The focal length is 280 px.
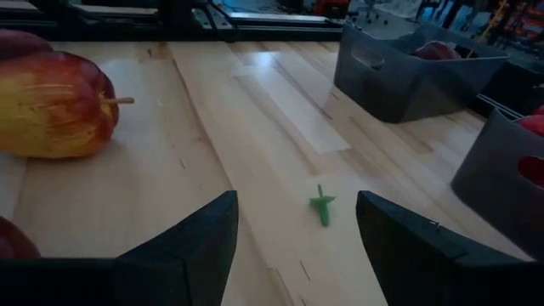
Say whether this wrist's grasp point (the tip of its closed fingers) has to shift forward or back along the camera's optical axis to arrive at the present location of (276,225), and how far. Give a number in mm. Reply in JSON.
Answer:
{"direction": "forward", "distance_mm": 87}

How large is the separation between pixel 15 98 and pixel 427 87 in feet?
1.192

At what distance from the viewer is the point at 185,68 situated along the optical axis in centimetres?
36.2

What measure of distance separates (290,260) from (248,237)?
0.031 meters

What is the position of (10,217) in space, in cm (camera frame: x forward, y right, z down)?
(17.0, -16.3, 3.8)

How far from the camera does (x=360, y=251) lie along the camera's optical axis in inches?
7.49

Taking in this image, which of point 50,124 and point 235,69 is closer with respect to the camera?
point 50,124

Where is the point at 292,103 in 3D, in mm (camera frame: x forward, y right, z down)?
(335, 22, -63)

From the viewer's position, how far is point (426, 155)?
293 millimetres

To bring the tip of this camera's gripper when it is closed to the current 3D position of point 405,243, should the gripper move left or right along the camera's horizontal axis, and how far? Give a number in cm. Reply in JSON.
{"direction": "right", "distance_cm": 2.5}

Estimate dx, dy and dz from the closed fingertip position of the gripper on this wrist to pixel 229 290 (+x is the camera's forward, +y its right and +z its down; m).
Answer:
(0.048, -0.036, 0.058)

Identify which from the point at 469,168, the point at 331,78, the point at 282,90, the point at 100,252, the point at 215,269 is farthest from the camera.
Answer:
the point at 331,78

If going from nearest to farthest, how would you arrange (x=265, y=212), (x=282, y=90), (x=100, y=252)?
(x=100, y=252) → (x=265, y=212) → (x=282, y=90)

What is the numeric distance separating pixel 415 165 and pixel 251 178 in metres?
0.168

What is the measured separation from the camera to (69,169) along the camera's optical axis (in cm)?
20.5

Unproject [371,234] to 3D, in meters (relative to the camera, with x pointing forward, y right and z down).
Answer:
(0.093, 0.033, 0.027)

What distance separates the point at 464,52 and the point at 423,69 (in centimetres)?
16.5

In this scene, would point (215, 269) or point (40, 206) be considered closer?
point (215, 269)

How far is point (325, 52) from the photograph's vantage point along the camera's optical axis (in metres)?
0.498

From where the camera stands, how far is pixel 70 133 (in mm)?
184

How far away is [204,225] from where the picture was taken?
0.075 metres

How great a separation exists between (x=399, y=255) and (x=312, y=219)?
130mm

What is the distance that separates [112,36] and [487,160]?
46.6 centimetres

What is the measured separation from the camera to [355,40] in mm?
338

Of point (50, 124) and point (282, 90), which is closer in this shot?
point (50, 124)

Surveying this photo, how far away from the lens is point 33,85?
16.8 centimetres

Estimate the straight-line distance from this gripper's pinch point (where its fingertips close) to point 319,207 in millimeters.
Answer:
109
